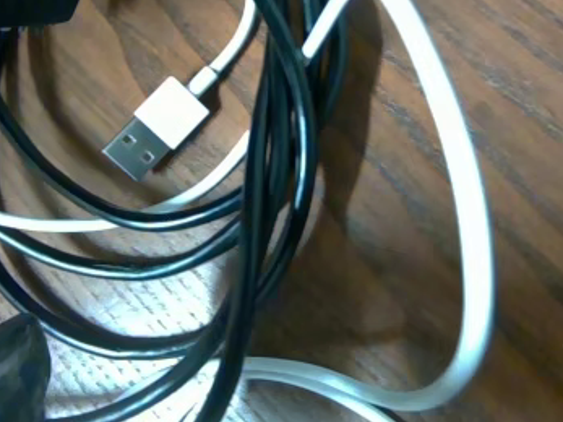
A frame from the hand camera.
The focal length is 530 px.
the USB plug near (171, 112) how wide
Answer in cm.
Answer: About 1.5 centimetres.
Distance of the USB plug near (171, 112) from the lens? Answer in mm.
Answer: About 138 millimetres.
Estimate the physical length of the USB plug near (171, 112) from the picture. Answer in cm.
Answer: About 2.8 centimetres.
